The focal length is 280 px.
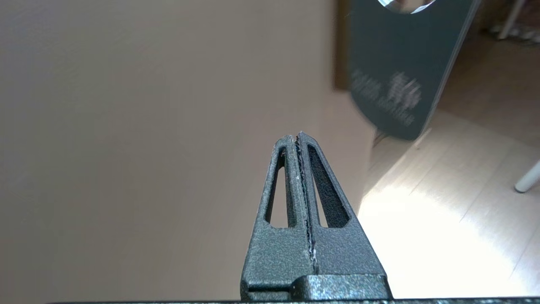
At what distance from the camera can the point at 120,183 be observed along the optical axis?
0.723 feet

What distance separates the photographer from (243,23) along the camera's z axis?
19.9 centimetres

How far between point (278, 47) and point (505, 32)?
2182 millimetres

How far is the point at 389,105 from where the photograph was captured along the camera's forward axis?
235 mm

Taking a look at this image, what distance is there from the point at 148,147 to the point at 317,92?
6.90 inches

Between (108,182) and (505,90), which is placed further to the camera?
(505,90)

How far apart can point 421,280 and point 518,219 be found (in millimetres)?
456

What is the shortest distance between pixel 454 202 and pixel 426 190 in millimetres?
106

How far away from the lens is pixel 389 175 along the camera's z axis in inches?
48.83

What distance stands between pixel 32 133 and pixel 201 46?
0.387 feet

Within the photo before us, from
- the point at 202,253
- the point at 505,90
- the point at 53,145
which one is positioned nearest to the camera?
the point at 53,145

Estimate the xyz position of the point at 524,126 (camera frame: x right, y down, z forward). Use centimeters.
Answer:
(116.6, -14.0, 128.6)

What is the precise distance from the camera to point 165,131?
0.216m

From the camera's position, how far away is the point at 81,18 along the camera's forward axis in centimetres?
14.5

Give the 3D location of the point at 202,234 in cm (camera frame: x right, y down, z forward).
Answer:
(-8.7, 9.6, 33.8)

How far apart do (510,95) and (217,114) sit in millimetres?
1752

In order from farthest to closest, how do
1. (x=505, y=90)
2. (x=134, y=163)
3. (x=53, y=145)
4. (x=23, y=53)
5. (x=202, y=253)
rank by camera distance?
(x=505, y=90)
(x=202, y=253)
(x=134, y=163)
(x=53, y=145)
(x=23, y=53)

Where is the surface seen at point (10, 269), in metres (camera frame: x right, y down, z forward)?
(-0.205, 0.087, 0.211)

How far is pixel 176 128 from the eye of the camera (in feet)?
0.722

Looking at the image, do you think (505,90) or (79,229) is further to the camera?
(505,90)

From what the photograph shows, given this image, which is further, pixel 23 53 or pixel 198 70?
pixel 198 70

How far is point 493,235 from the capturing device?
1.014 metres

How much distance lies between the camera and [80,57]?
0.510ft
